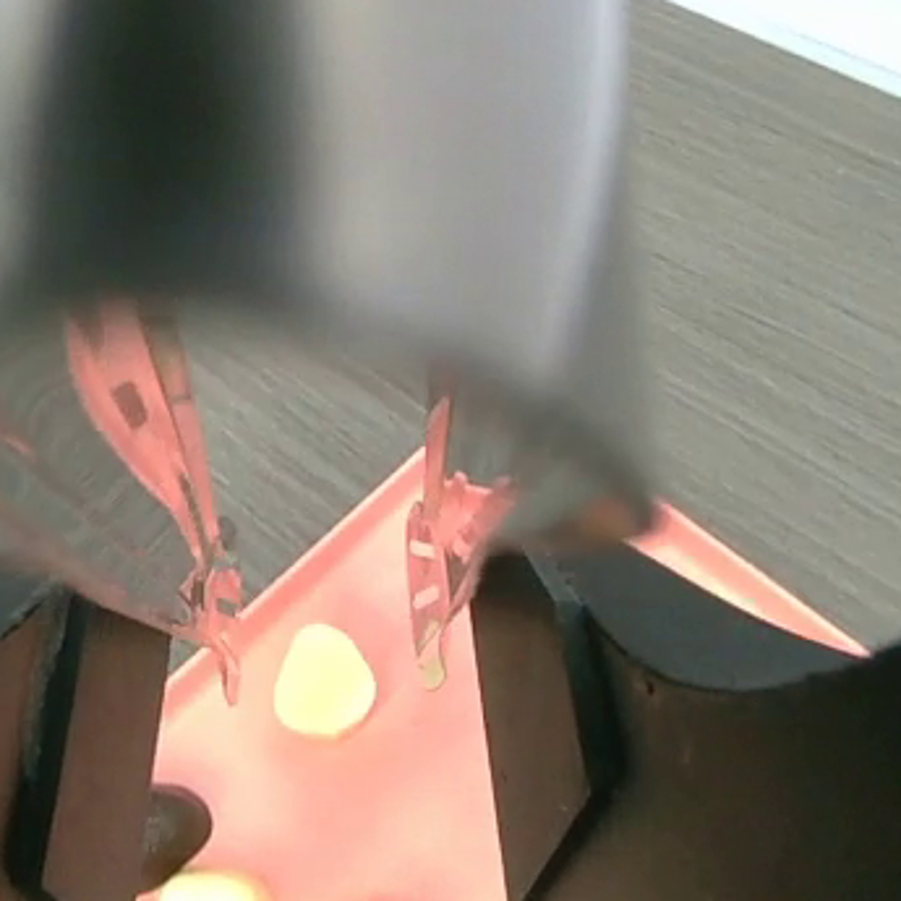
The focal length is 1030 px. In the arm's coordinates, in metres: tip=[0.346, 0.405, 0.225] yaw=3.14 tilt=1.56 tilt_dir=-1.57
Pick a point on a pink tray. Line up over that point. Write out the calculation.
Pink tray: at (351, 823)
Spot straight below the gripper: (378, 835)
Error right in the picture ≈ -0.008 m
Error up in the picture ≈ 0.003 m
Picture right, in the arm's axes = (cos(yaw), sin(yaw)) = (cos(3.14), sin(3.14)) = (-1.000, 0.002)
Picture up, in the arm's axes = (-sin(yaw), cos(yaw)) = (-0.002, -1.000)
Move = error right × picture right + error up × picture up = -0.008 × (-1.000, 0.002) + 0.003 × (-0.002, -1.000) = (0.008, -0.003) m
New position = tip + move = (0.346, 0.405) + (0.008, -0.003) = (0.354, 0.402) m
Length of the move = √(0.008² + (-0.003)²) = 0.009 m
Lined up to begin with (within 0.02 m)? 0.009 < 0.02, so yes
